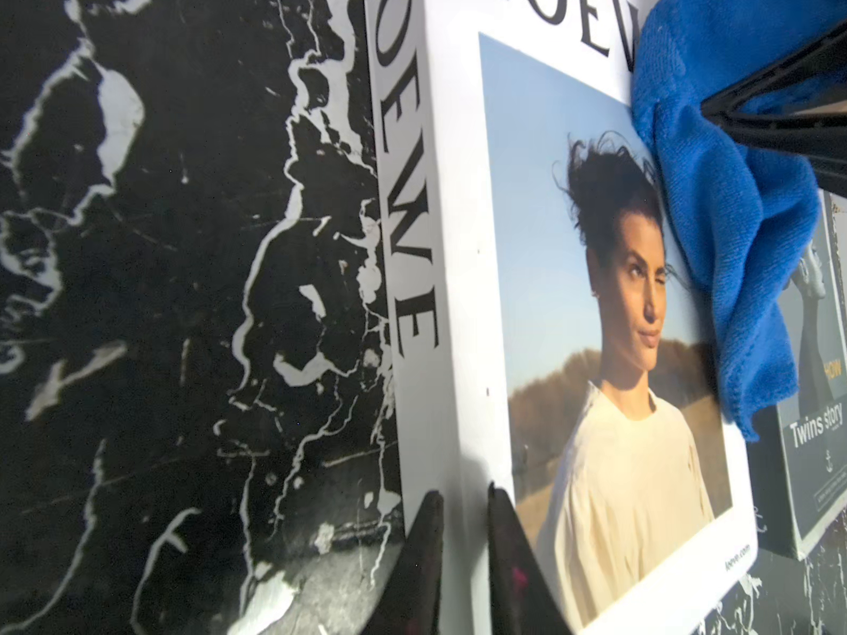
Q: If the end effector should aim straight at the white LOEWE book, what in-plane move is needed?
A: 1.1 in to the right and 1.0 in up
Q: How far is the blue cloth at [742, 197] laterally from where the fingertips are?
A: 4.7 in to the right
Q: depth of the blue cloth
A: 6.1 in
Q: Along the approach vector, what's the offset from the TCP to the white LOEWE book?
A: 1.6 in
Q: Looking at the wrist feed, should the fingers be moved up or down to point at the blue cloth?
A: up
